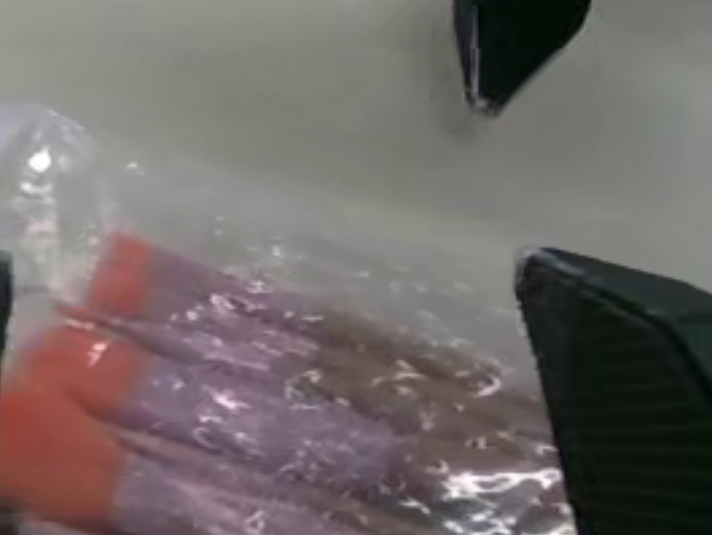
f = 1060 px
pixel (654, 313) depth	3.2 inches
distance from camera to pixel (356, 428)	6.4 inches
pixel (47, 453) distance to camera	5.8 inches
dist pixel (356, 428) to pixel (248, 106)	3.0 inches
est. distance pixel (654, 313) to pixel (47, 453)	3.8 inches
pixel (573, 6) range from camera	8.8 inches
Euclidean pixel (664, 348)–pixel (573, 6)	6.2 inches
